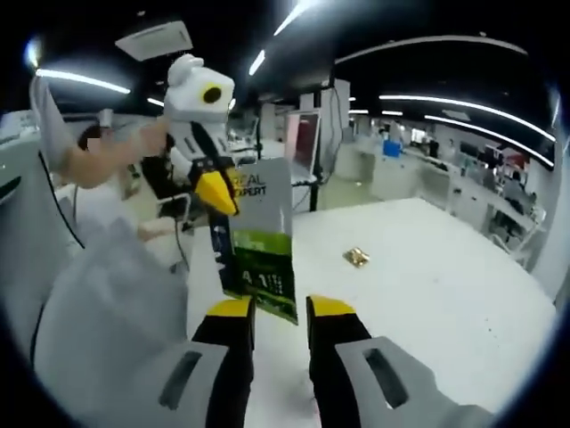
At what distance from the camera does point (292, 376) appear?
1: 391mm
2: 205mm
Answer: 2
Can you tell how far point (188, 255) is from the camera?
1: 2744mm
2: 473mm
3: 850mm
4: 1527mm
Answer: 2
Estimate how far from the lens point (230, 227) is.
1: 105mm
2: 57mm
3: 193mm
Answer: 3
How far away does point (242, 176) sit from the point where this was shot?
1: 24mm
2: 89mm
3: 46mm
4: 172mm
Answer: 4
